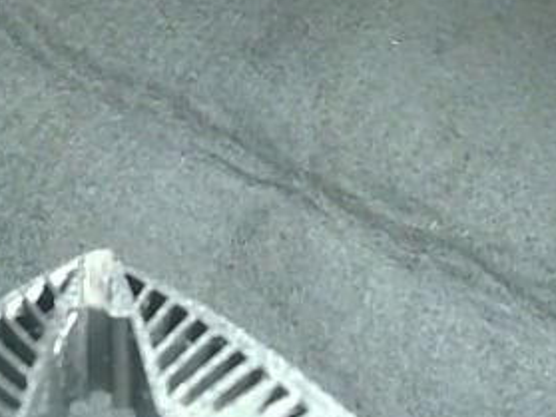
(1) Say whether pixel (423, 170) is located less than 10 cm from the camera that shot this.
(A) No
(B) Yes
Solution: A
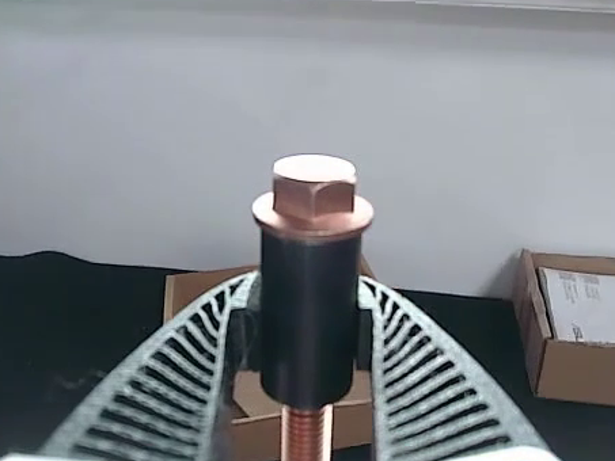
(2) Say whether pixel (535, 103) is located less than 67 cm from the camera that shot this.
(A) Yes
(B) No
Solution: A
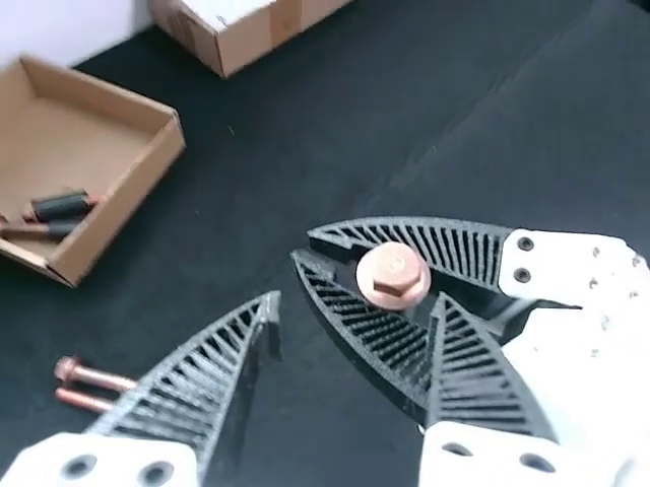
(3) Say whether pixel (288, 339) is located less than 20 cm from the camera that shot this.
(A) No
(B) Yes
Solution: A
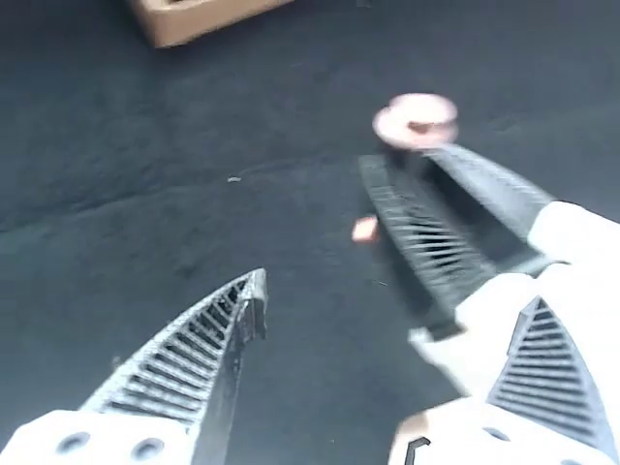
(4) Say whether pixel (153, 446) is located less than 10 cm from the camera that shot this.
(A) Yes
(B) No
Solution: A
